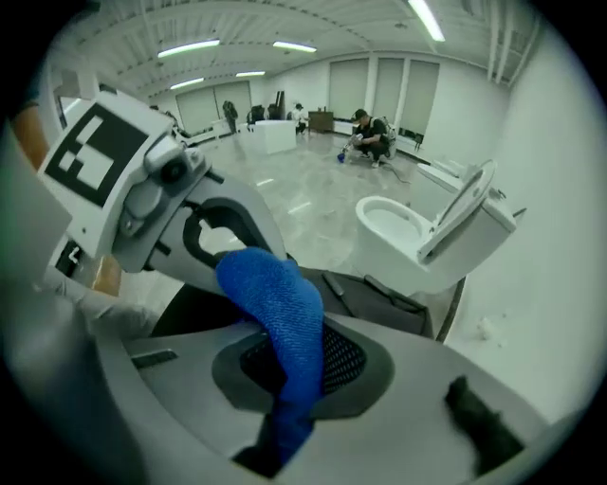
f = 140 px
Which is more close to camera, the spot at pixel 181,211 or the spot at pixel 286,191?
The spot at pixel 181,211.
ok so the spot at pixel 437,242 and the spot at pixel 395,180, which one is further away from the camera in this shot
The spot at pixel 395,180.
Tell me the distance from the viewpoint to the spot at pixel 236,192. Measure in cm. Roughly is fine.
11 centimeters.
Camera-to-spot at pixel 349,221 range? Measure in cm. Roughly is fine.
122 centimeters.
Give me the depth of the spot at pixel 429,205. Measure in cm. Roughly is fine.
109 centimeters.
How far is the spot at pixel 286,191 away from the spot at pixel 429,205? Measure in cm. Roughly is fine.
147 centimeters.
